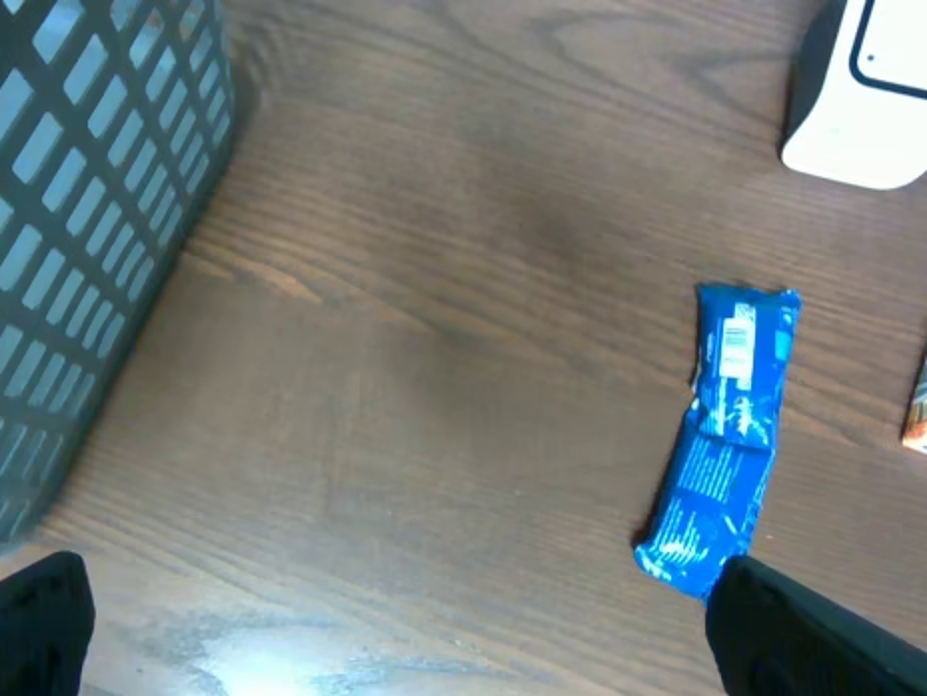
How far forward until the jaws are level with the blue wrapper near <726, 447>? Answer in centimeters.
24.5 centimeters
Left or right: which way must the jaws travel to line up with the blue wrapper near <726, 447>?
right
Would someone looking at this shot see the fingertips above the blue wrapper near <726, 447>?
no
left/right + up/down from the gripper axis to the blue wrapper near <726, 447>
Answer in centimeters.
right by 19.2 centimeters, then down by 13.8 centimeters
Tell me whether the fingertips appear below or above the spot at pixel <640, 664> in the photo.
above
